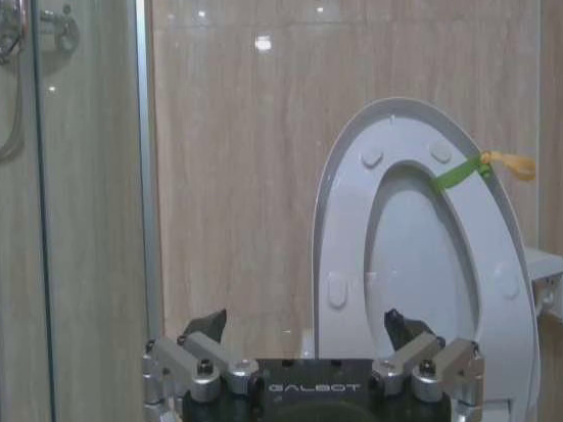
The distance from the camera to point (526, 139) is 92.6 cm.
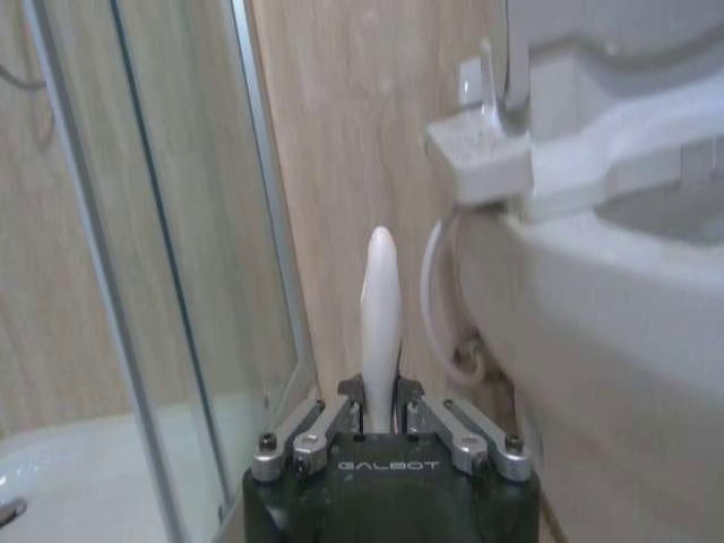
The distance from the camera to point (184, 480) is 48.4 cm.
